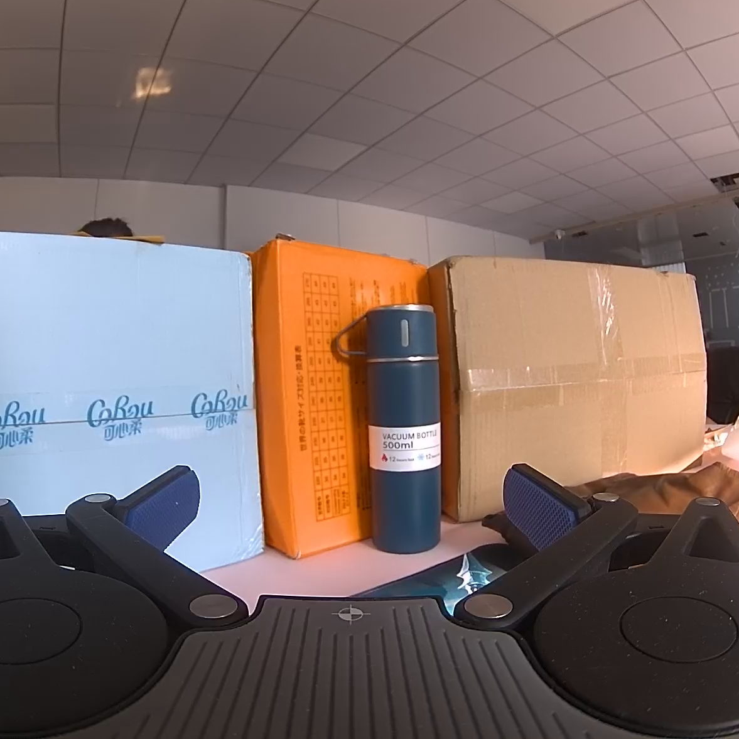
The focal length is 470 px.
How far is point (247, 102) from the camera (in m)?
2.69
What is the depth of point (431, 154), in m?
3.57
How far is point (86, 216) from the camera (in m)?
3.41
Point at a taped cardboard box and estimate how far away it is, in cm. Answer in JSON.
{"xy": [576, 368], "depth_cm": 48.0}
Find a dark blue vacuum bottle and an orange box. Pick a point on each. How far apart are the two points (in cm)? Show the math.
Dark blue vacuum bottle: at (401, 346), depth ≈ 39.2 cm
Orange box: at (311, 289), depth ≈ 41.5 cm
Difference across the image ≈ 9.3 cm
Depth difference = 41.5 − 39.2 = 2.3 cm
Distance = √(difference across the image² + depth difference²) = √(9.3² + 2.3²) = 9.6 cm
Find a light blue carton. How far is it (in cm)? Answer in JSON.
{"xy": [42, 372], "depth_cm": 27.6}
